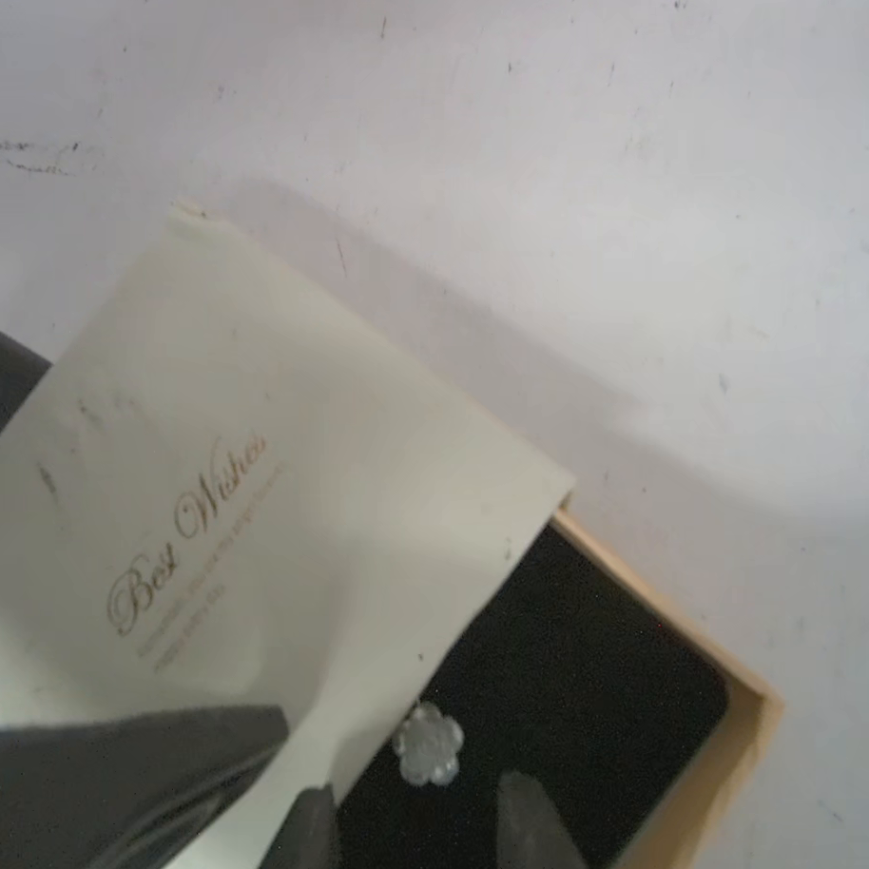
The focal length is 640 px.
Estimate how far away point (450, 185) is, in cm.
15.6
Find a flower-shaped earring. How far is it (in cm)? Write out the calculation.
Position in the image: (430, 745)
Edges: (405, 780), (452, 717)
Span in the image = sqrt((452 - 405)^2 + (780 - 717)^2) = 79 px
Actual span ≈ 1.4 cm
Distance from the camera = focal length * actual span / span in the image = 640 * 1.4 / 79 = 11.3 cm
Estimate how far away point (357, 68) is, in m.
0.169
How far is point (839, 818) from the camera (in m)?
0.114
